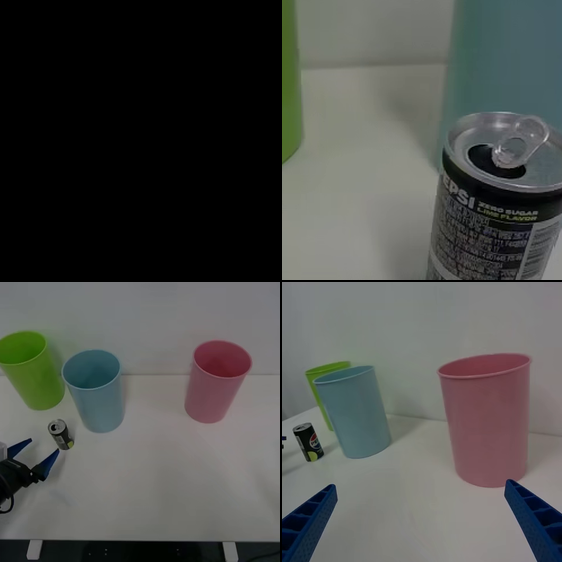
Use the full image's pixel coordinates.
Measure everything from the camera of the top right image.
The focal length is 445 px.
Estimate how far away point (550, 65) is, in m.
0.232
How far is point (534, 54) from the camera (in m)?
0.232
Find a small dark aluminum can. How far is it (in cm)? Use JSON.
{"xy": [496, 243], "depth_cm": 16.1}
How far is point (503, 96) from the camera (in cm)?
25.4
